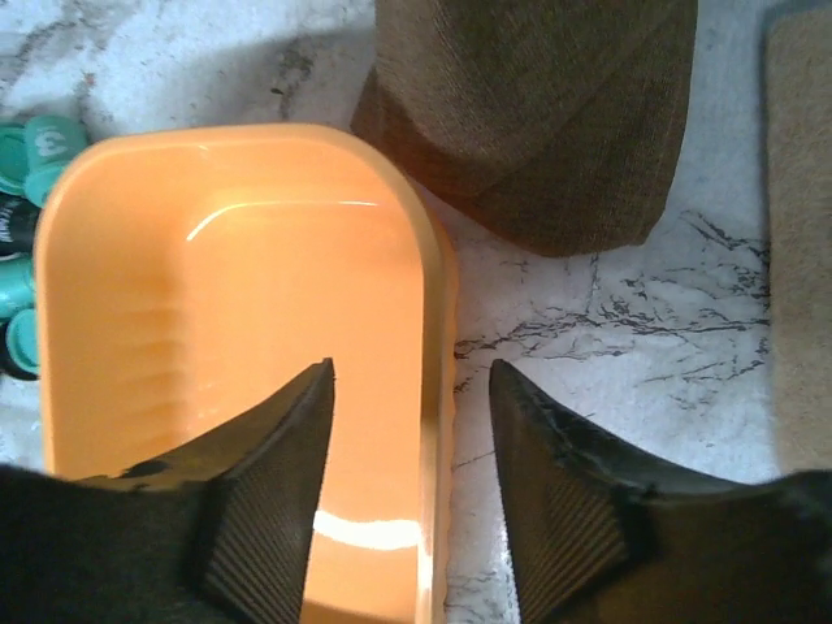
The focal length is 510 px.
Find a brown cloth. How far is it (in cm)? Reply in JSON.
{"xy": [536, 111], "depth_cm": 14.2}
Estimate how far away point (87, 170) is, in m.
0.18
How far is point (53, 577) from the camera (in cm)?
4.0
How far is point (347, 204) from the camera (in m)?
0.21
